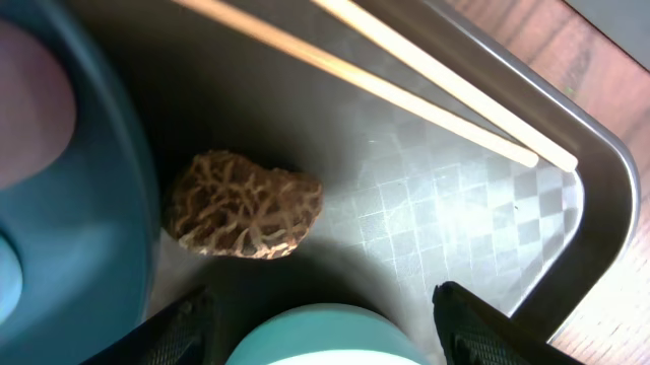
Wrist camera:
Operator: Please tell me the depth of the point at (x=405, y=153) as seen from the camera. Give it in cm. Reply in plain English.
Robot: Its depth is about 14.5 cm.
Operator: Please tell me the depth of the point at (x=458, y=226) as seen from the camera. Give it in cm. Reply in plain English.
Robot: Its depth is about 15.7 cm.
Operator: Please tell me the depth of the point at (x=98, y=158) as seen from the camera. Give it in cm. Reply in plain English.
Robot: Its depth is about 12.8 cm.
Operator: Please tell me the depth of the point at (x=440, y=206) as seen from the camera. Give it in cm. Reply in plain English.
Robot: Its depth is about 15.4 cm.
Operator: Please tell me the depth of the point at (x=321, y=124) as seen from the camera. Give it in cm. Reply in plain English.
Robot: Its depth is about 13.9 cm.
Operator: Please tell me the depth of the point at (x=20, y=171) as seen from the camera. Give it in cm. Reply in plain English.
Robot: Its depth is about 10.3 cm.
